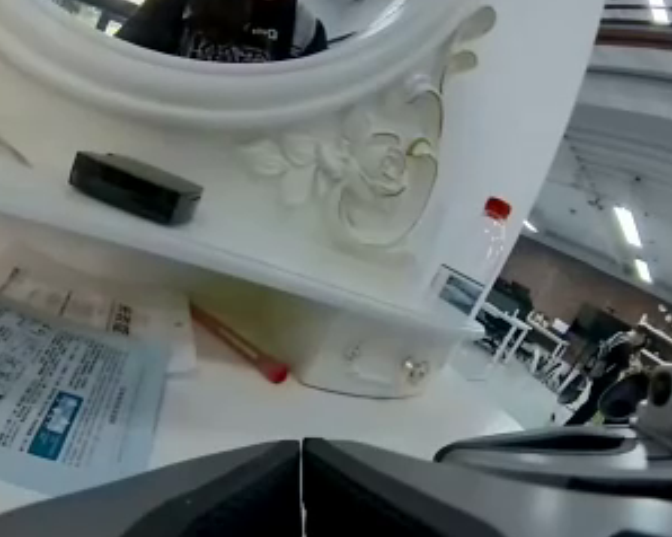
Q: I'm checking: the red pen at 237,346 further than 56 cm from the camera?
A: no
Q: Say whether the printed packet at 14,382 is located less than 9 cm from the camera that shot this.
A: no
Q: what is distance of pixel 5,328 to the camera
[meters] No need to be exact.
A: around 0.14 m
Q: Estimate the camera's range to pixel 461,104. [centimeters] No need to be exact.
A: around 39 cm
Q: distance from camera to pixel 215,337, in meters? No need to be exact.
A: around 0.26 m
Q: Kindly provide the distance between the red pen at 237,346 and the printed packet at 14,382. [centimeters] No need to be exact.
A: around 16 cm
